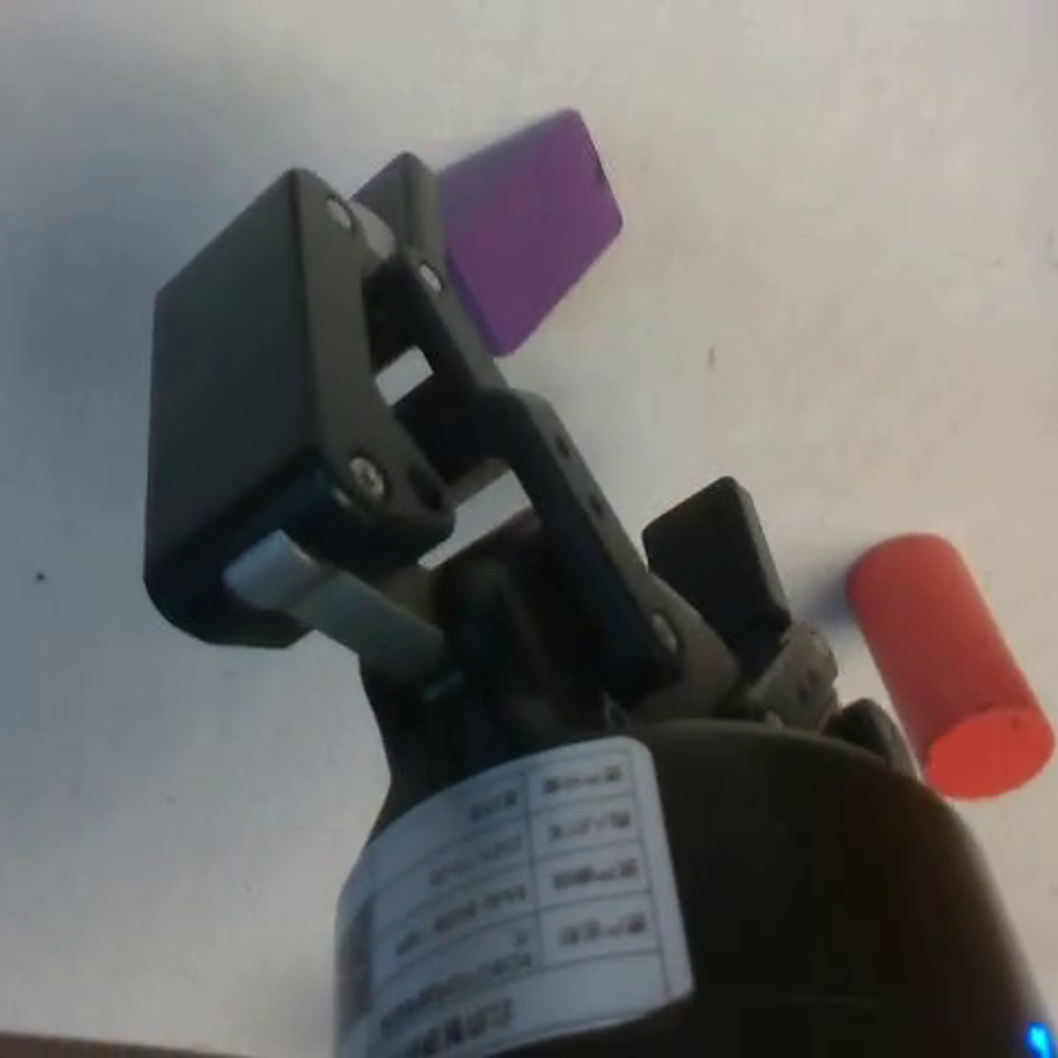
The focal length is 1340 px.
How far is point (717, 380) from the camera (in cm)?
29.9
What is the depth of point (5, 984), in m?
0.441
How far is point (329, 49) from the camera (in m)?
0.250
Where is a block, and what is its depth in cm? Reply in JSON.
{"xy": [532, 228], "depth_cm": 25.2}
